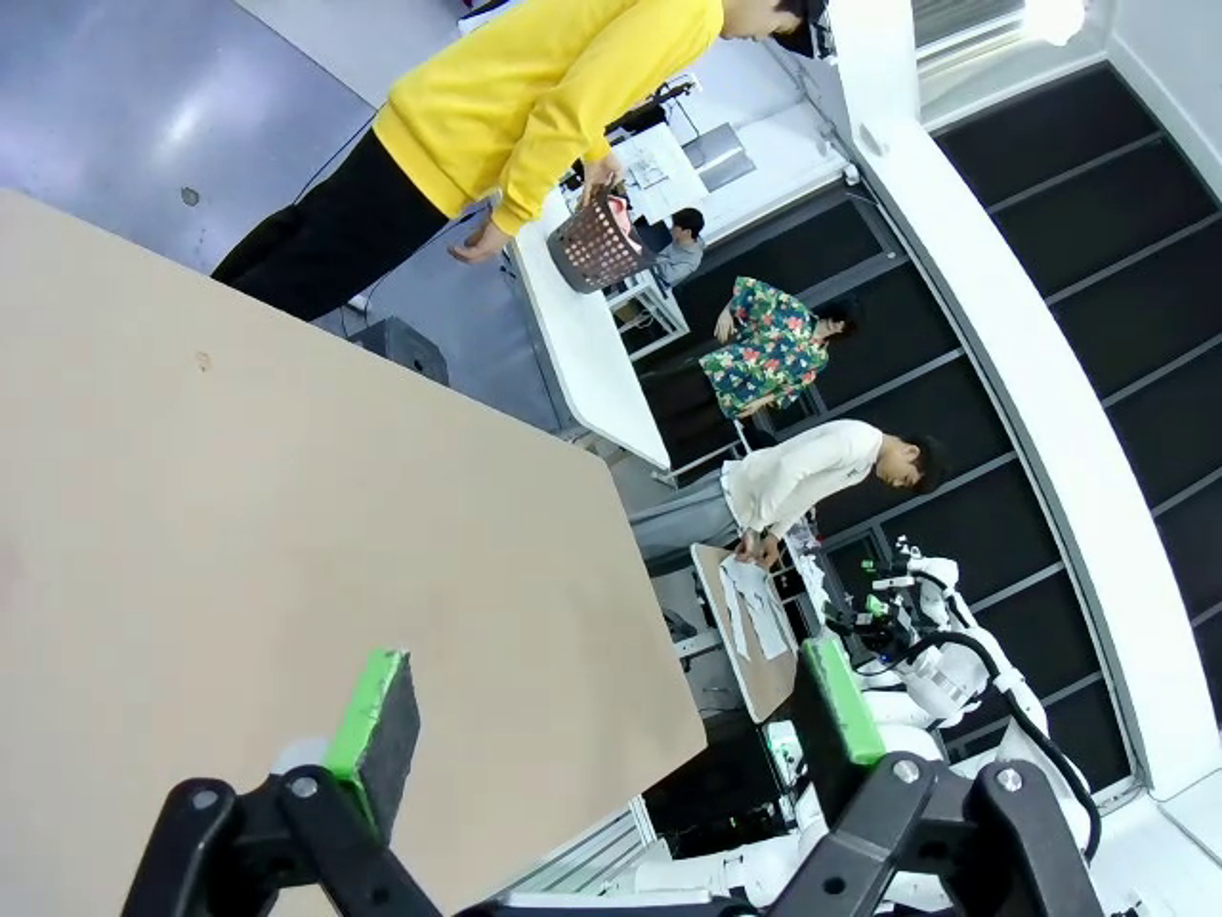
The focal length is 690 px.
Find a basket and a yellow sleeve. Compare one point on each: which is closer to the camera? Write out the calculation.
Basket: at (592, 249), depth ≈ 166.0 cm
Yellow sleeve: at (655, 37), depth ≈ 99.4 cm
Comparison: 99.4 < 166.0
Closer to the camera: yellow sleeve
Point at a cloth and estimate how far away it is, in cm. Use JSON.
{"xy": [520, 100], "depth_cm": 108.8}
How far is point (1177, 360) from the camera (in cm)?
357.5
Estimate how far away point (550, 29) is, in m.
1.02
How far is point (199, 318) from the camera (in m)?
0.54
